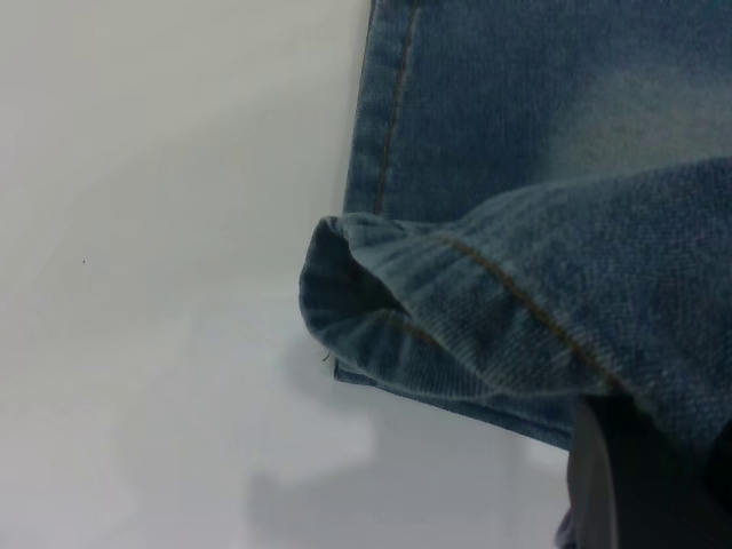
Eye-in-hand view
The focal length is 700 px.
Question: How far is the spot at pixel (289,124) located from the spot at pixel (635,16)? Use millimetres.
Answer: 150 mm

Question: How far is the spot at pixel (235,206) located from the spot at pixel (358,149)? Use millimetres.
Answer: 57 mm

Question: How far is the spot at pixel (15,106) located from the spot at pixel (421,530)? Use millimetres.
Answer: 244 mm

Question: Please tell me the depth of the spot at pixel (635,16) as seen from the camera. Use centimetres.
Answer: 29.2 cm

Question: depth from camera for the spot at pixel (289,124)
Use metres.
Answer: 0.298 m

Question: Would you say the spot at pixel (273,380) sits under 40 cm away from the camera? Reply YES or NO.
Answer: YES

